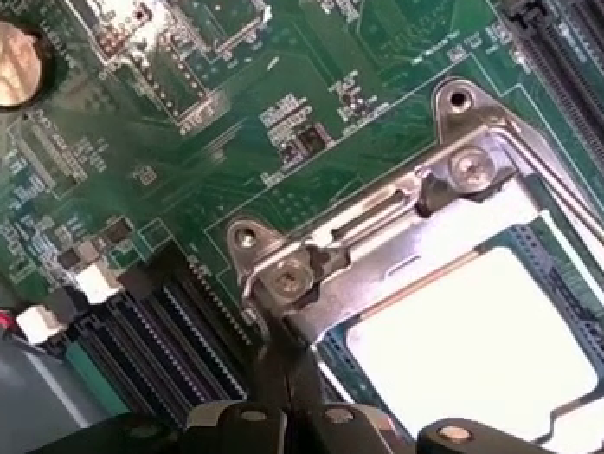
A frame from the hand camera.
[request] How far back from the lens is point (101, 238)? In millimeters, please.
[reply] 169 mm, roughly.
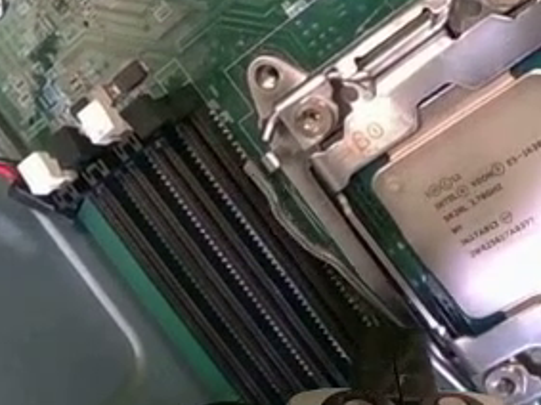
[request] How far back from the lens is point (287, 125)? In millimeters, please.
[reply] 158 mm, roughly.
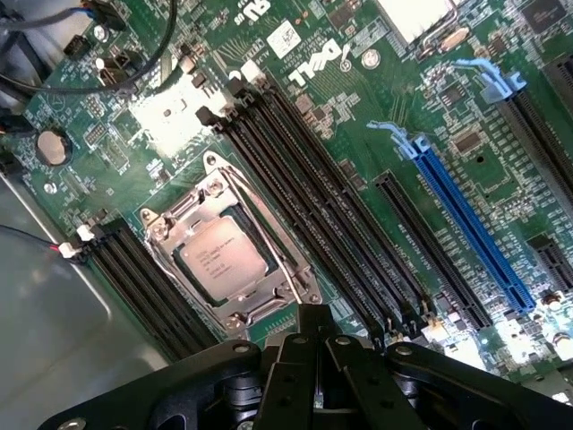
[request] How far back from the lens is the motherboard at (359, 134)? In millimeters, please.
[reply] 170 mm, roughly.
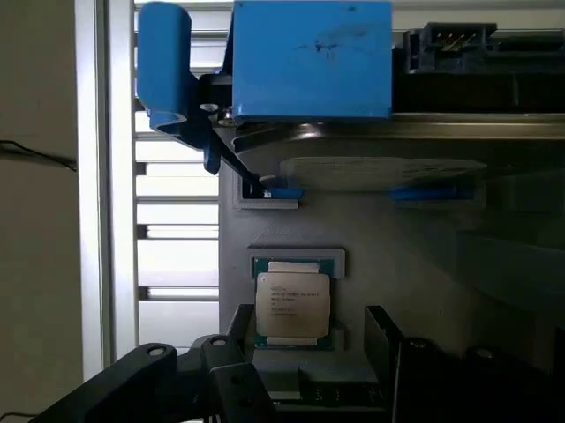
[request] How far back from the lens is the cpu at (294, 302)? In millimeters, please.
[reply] 192 mm, roughly.
